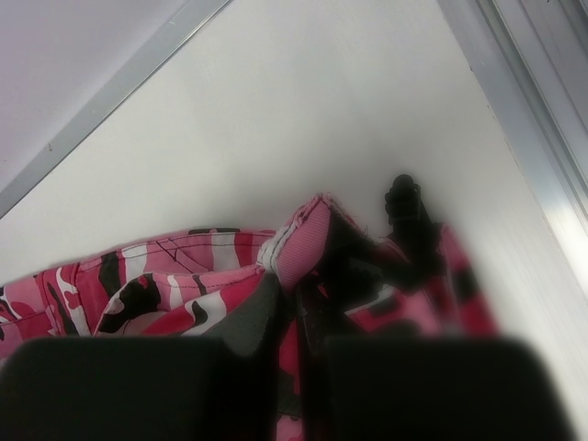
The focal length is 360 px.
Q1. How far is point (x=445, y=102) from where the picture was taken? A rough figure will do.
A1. ~0.19 metres

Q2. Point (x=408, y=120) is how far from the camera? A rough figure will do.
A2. ~0.20 metres

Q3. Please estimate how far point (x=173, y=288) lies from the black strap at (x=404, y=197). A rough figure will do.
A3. ~0.16 metres

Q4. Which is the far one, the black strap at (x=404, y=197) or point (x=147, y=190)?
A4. point (x=147, y=190)

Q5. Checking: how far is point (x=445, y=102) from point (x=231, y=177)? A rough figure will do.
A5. ~0.14 metres

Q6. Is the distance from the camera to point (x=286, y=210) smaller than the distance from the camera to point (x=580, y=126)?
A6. nope

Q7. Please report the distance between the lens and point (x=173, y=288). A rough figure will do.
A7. ~0.24 metres

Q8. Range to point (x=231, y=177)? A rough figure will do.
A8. ~0.25 metres

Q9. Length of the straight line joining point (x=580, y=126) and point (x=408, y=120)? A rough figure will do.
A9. ~0.08 metres

